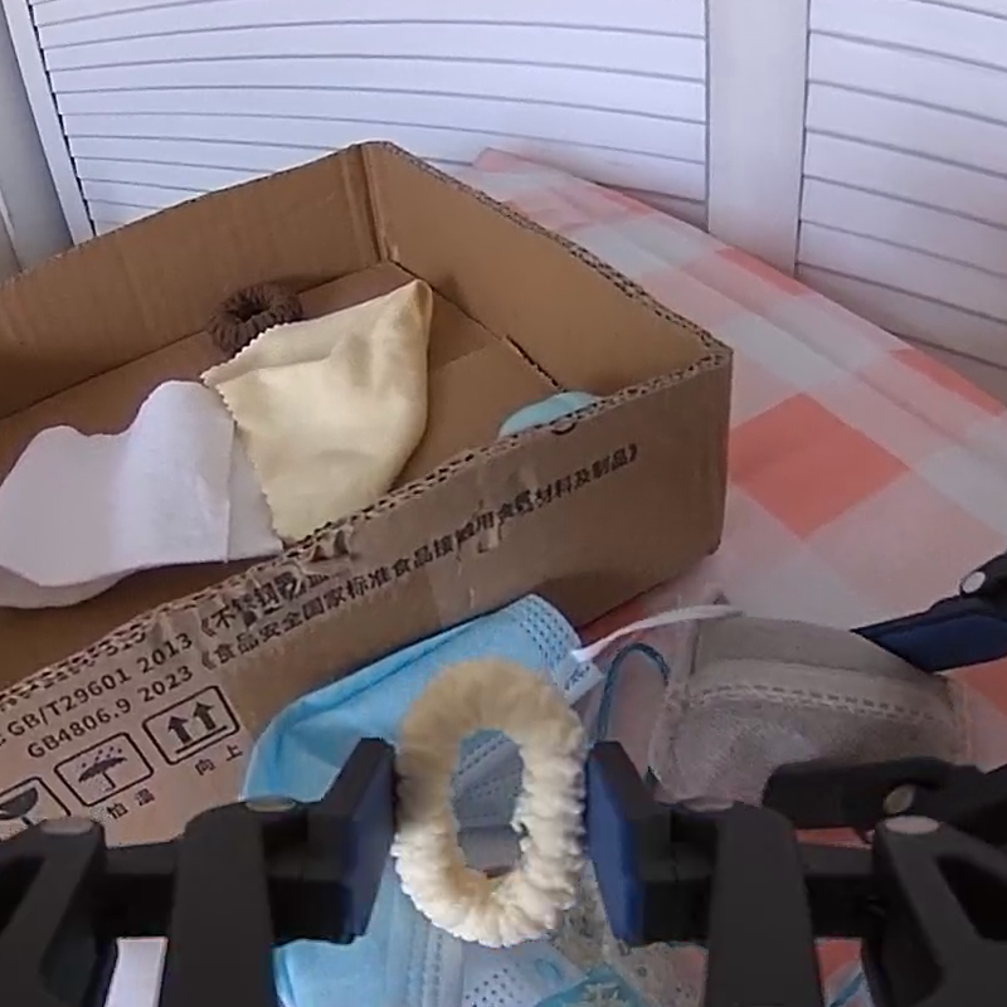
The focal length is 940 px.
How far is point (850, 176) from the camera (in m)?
0.41
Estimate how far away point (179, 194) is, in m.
0.79
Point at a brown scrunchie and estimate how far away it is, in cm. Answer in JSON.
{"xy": [252, 315], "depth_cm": 40.3}
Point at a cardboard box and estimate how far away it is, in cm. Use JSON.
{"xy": [453, 551], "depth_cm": 22.2}
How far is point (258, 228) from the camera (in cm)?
39.8
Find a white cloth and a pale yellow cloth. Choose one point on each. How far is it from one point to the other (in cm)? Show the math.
White cloth: pixel (113, 501), depth ≈ 29.4 cm
Pale yellow cloth: pixel (340, 400), depth ≈ 32.3 cm
Offset in the image plane ≈ 8.0 cm
Depth offset = 32.3 - 29.4 = 2.9 cm
Total distance = sqrt(offset in the image plane^2 + depth offset^2) = sqrt(8.0^2 + 2.9^2) = 8.5 cm
